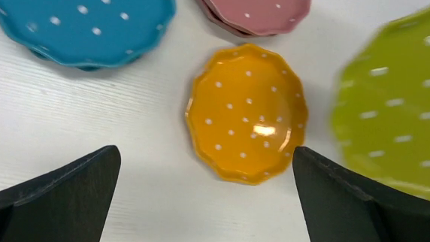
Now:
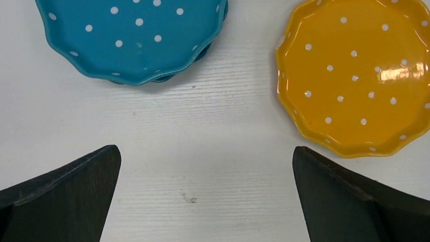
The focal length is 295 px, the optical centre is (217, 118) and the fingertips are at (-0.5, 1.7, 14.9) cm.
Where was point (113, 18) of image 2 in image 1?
out of view
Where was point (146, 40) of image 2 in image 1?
[83, 29]
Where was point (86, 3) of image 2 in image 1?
out of view
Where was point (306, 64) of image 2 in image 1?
[213, 97]
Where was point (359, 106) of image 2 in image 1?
[243, 142]
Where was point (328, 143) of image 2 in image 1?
[214, 165]
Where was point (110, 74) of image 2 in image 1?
[37, 45]
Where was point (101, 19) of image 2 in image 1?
out of view
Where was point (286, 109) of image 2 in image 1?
[189, 128]
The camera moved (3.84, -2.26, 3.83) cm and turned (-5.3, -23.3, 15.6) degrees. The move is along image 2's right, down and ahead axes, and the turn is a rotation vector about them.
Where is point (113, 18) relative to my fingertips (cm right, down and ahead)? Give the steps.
Same point in image 1: out of view, so can't triangulate
Estimated depth: about 30.6 cm
Right of the camera: about -10.9 cm
Down from the camera: about -10.5 cm
Offset = (right, down, depth) - fingertips = (-10.9, -10.5, 30.6) - (-0.5, 1.7, 14.9) = (-10.4, -12.2, 15.7) cm
Between the fingers? no
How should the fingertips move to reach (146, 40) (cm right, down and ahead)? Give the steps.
Same point in image 1: (83, 29)
Lens distortion: small
Without the rotation = (83, 29) rotated by (5.3, 23.3, -15.6) degrees = (188, 31)
Disparity in x = 188 - 146 = 42 px
Pixels from centre = 188 - 217 = -29 px
Depth = (focal length * move right - pixels from centre * move ahead) / disparity = (295 * 3.84 - (-29) * 3.83) / 42 = (1132.8 - (-111.07)) / 42 = 1243.87 / 42 = 29.6 cm
Right of the camera = (x - centre x) * depth / focal length = (146 - 217) * 29.6 / 295 = -7.1 cm
Down from the camera = (y - centre y) * depth / focal length = (40 - 118) * 29.6 / 295 = -7.8 cm
Offset = (right, down, depth) - fingertips = (-7.1, -7.8, 29.6) - (-0.5, 1.7, 14.9) = (-6.6, -9.5, 14.7) cm
Between the fingers? no
